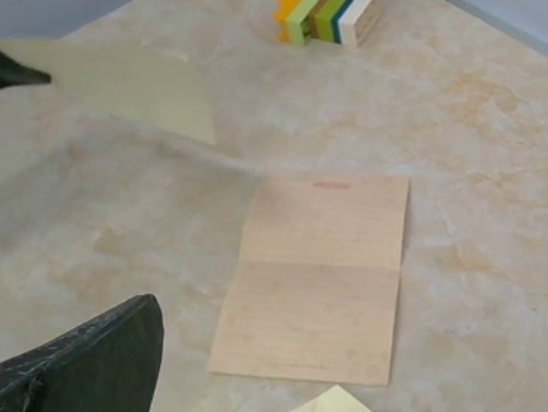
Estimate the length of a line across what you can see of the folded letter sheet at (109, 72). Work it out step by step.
Real span ≈ 5.6 cm
Edges: (99, 109), (119, 42)
Span in pixels = √((119 - 99)² + (109 - 42)²) = 70 px
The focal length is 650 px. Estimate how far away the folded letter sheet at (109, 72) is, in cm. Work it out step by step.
Distance = focal length · real span / span in pixels = 650 · 5.6 / 70 = 52.0 cm
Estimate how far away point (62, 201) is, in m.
0.618
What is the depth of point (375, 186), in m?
0.594
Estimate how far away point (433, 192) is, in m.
0.586
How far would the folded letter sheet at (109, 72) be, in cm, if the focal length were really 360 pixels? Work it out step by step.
Distance = focal length · real span / span in pixels = 360 · 5.6 / 70 = 28.8 cm
